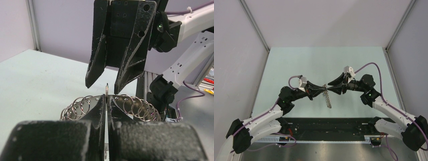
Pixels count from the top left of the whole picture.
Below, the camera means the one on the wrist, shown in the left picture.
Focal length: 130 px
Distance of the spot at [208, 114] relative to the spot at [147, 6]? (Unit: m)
0.610m

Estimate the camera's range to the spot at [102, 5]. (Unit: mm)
Its depth is about 179mm.

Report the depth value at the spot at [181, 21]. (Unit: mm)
295mm or so.

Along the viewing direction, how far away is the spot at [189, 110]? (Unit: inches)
Looks like 22.5in.

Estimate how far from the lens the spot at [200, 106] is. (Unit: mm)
604mm from the camera.

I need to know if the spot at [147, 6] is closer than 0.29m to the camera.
Yes

